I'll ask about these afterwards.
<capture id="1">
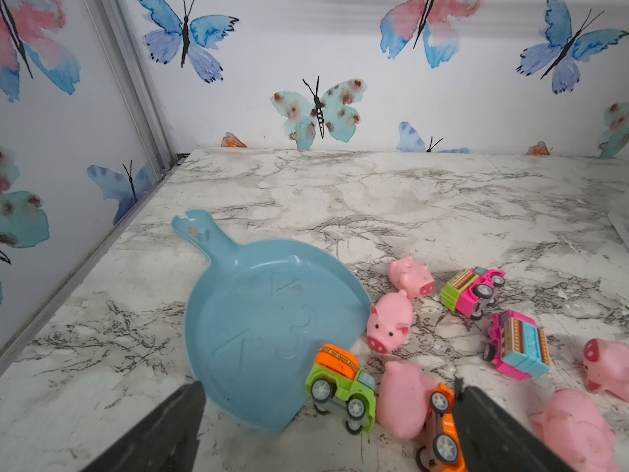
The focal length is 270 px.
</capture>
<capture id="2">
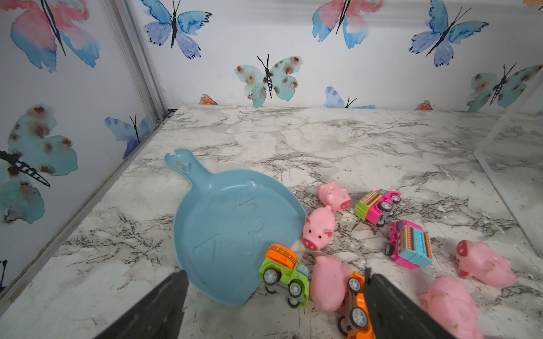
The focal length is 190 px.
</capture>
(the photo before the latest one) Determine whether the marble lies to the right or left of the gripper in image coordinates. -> right
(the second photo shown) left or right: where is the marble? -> right
